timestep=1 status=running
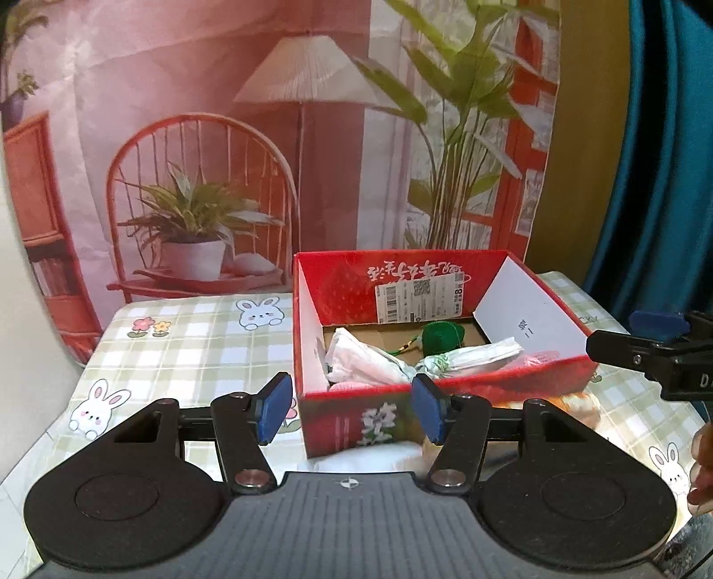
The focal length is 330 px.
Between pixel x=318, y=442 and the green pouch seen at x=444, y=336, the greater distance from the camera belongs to the green pouch seen at x=444, y=336.
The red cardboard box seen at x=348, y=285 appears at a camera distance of 43 centimeters.
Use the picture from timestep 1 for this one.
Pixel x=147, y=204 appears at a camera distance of 54 centimeters.
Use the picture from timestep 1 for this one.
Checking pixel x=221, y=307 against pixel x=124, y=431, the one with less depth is pixel x=124, y=431.
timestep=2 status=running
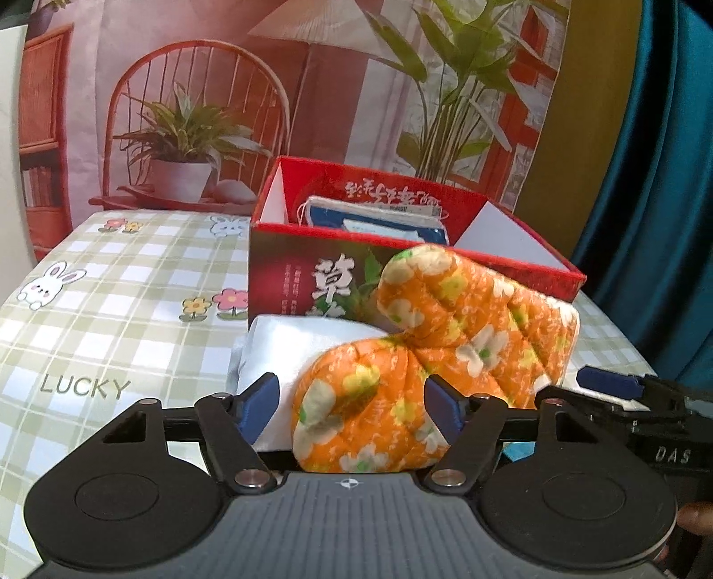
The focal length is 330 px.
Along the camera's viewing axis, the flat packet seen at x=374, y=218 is 38 centimeters out.
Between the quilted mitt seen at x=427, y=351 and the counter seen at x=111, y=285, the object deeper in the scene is the counter.
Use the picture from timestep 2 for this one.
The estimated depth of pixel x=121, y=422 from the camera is 7 centimeters.
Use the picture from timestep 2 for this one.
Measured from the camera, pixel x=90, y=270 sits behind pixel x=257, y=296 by 9 centimeters.
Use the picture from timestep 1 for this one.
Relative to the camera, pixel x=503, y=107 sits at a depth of 49 centimeters.
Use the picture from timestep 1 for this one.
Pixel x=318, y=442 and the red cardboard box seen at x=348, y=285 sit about 23 centimeters from each other.
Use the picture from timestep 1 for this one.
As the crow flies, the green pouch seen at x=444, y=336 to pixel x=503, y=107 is 43 centimeters.
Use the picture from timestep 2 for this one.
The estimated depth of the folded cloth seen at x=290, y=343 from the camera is 20 centimeters.
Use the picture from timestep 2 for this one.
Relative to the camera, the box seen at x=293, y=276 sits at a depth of 22 centimeters.
